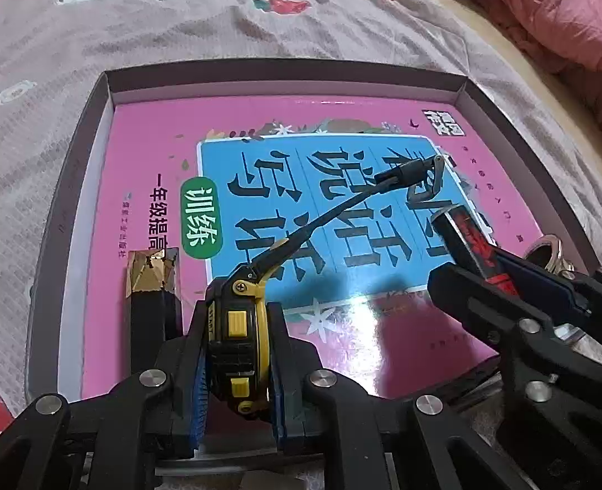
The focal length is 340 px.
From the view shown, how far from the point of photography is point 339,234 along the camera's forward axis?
176 millimetres

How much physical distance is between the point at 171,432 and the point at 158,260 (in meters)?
0.079

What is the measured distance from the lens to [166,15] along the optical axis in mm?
283

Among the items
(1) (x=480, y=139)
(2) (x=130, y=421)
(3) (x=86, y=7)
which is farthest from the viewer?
(3) (x=86, y=7)

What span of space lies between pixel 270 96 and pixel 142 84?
0.092 metres

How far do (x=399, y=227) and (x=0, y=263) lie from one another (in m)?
0.218

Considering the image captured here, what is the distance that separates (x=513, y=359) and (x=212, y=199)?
0.507 ft

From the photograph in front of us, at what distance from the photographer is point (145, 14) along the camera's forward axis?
28.2 cm

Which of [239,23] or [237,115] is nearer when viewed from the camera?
[237,115]

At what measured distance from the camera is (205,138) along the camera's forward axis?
199 mm

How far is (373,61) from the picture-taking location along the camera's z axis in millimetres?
312

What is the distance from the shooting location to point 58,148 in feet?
0.569

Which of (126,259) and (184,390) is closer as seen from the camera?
(184,390)

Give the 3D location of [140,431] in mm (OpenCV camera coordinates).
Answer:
(-32, 40, 59)

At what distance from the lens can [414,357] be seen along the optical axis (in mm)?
148

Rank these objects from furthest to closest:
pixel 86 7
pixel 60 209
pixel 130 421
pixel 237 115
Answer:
pixel 86 7 > pixel 237 115 > pixel 60 209 > pixel 130 421

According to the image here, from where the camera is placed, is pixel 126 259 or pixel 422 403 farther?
pixel 126 259

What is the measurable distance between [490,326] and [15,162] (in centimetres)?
26.2

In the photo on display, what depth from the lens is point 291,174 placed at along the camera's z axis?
0.193 m

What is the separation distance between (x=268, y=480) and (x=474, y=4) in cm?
98.1

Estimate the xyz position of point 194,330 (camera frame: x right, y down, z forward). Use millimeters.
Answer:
(-31, 26, 96)

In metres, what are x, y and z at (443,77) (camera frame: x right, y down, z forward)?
(0.131, -0.141, 0.259)

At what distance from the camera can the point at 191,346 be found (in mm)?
89
